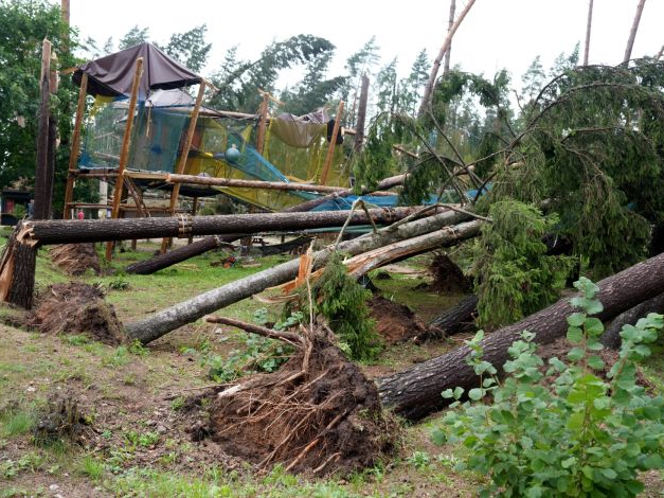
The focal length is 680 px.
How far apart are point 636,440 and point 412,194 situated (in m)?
7.44

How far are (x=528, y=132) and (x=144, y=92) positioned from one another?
8.68m

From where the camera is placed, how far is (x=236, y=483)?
13.0 feet

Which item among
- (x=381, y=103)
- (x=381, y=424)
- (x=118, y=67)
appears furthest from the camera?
(x=118, y=67)

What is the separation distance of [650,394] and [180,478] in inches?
139

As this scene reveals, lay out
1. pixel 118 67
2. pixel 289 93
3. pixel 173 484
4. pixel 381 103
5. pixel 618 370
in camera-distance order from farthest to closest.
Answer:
pixel 289 93 → pixel 118 67 → pixel 381 103 → pixel 173 484 → pixel 618 370

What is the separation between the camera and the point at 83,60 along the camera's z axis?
57.9ft

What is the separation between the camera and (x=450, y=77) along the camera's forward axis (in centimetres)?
946

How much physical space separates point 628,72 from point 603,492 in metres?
7.49

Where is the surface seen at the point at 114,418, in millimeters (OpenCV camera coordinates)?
(-1459, 1136, 4607)

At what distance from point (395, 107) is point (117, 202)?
694 centimetres

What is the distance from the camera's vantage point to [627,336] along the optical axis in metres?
2.87

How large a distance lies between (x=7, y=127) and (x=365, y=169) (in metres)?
11.8

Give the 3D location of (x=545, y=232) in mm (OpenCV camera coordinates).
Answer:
(2521, -194, 7949)

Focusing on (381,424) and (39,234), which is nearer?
(381,424)

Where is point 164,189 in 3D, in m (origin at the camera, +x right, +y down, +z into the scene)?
(-3.85, -1.38, 15.75)

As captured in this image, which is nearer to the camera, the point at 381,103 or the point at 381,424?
the point at 381,424

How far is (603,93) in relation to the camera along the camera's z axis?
8490 mm

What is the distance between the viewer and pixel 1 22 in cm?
1697

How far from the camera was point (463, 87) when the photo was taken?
31.6 feet

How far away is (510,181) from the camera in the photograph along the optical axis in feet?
25.7

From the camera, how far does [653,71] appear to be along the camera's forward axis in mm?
9486

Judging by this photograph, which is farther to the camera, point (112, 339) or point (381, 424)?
point (112, 339)
